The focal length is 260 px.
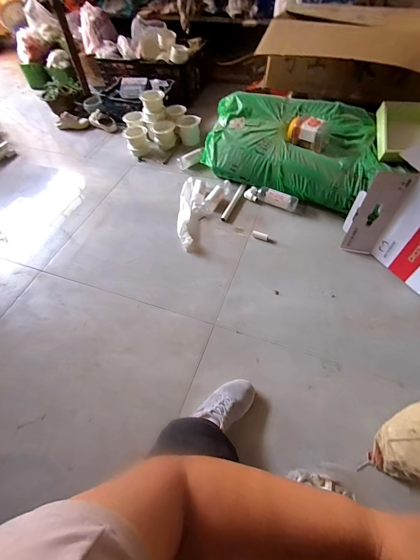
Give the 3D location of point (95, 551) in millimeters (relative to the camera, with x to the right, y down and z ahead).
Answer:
(-67, 160, 155)

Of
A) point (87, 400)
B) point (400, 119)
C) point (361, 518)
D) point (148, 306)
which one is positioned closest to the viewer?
point (361, 518)

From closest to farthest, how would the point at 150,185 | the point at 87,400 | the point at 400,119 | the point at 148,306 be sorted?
the point at 87,400 → the point at 148,306 → the point at 400,119 → the point at 150,185

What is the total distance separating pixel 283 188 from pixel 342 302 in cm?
60.7

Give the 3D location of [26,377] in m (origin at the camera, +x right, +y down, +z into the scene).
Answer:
(-0.610, 0.323, 0.876)

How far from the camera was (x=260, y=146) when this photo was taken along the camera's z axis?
1255 millimetres

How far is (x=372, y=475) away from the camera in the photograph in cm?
66.8

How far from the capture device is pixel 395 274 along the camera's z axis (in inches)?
39.77

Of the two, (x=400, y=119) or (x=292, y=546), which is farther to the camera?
(x=400, y=119)

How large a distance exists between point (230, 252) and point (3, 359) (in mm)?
927

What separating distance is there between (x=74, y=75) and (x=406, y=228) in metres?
2.472

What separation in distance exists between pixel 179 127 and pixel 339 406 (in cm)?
171.3

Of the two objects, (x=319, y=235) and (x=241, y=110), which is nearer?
(x=319, y=235)

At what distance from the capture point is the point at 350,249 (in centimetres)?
108.5

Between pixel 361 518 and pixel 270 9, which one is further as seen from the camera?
pixel 270 9

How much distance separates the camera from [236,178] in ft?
4.418

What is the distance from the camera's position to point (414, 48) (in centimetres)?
98.6

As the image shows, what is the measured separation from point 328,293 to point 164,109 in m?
1.543

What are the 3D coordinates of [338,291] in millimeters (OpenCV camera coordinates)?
(486, 43, 1002)

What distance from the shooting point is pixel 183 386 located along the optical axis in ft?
2.761

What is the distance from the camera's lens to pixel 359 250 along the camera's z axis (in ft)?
3.532

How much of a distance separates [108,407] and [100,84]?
2498mm

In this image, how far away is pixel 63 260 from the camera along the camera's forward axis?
1.194 meters
